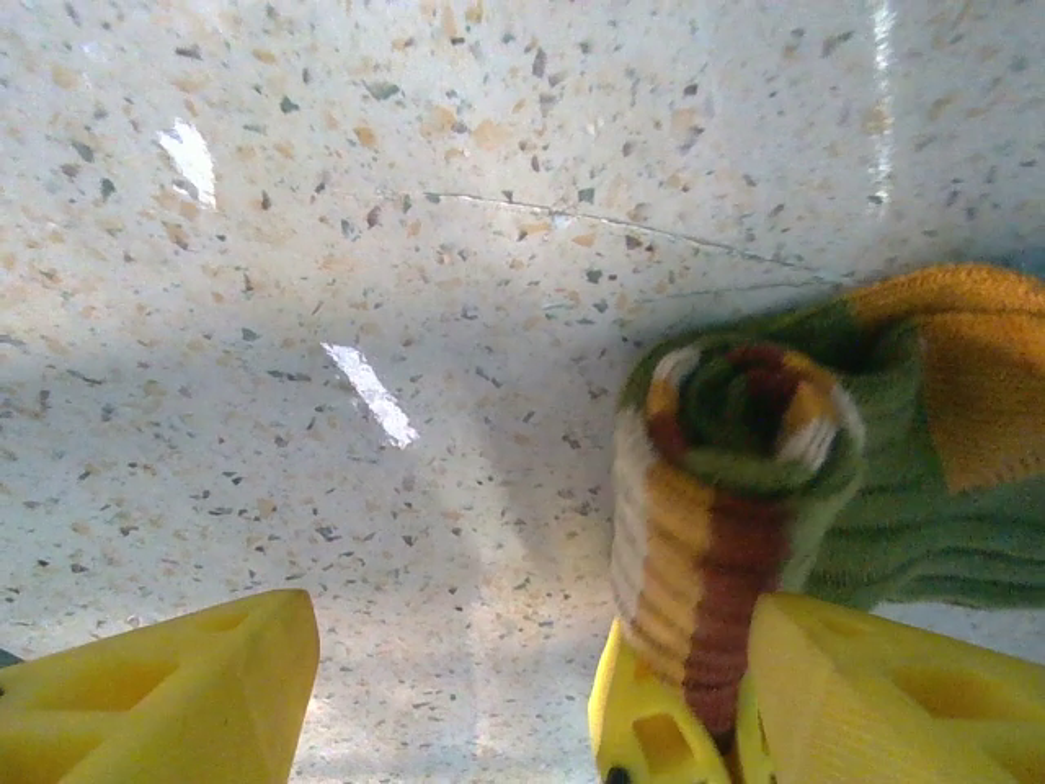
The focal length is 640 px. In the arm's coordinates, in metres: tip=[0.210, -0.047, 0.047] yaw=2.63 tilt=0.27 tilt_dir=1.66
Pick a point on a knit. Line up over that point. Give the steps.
Knit: pixel (840, 449)
Spot straight below the gripper: (499, 432)
Error right in the image ~ 0.046 m
Error up in the image ~ 0.020 m (as if seen from straight overhead; perspective puts the point's pixel below the landing spot)
Image right, in the arm's axes = (cos(yaw), sin(yaw)) = (cos(2.63), sin(2.63)) = (-0.872, 0.490)
Image up, in the arm's axes = (-sin(yaw), cos(yaw)) = (-0.490, -0.872)
Move = error right * image right + error up * image up = 0.046 * (-0.872, 0.490) + 0.020 * (-0.490, -0.872) = (-0.050, 0.005) m
Goal = tip + move = (0.210, -0.047) + (-0.050, 0.005) = (0.160, -0.042) m
Distance to move = sqrt((-0.050)**2 + 0.005**2) = 0.050 m
Lined up already (within 0.02 m)? 0.050 >= 0.02, so no
